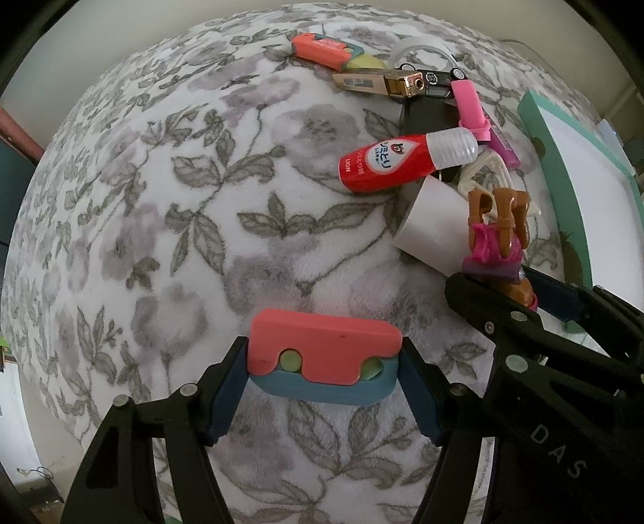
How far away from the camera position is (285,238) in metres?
0.136

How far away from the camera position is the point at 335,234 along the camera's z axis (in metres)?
0.135

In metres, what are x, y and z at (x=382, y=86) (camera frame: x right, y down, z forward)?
(0.040, -0.126, 0.124)

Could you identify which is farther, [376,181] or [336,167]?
[336,167]

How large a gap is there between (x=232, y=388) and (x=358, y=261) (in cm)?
8.8

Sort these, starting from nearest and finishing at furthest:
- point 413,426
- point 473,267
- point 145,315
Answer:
point 473,267 < point 413,426 < point 145,315

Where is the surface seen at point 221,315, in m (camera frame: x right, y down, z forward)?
(-0.055, 0.021, 0.130)

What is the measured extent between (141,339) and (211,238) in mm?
85

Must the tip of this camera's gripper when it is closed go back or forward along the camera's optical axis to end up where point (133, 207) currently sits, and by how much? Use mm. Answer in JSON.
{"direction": "forward", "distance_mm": 19}

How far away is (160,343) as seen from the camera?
0.128 metres

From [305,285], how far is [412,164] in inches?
3.25

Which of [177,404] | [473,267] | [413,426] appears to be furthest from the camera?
[413,426]

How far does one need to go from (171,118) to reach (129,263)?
5.50 inches

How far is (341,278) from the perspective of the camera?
0.428ft

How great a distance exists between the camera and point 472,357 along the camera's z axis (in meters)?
0.117

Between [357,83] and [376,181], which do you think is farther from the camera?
[357,83]

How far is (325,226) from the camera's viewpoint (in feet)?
0.448

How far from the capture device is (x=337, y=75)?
0.150 m

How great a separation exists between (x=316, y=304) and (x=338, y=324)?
2.3cm

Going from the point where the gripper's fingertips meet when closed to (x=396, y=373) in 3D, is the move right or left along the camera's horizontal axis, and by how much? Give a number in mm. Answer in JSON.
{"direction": "right", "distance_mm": 34}

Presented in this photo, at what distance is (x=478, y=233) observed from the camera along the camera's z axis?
79mm

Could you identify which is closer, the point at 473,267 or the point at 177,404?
the point at 177,404

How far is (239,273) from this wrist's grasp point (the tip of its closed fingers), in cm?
5.8

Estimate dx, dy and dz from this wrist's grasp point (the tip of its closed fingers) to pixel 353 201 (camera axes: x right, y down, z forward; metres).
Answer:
(0.019, -0.079, 0.008)

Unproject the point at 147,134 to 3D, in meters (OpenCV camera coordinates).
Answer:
(-0.167, -0.137, 0.164)

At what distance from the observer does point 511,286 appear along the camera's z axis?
0.089 m

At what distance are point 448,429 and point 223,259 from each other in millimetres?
135
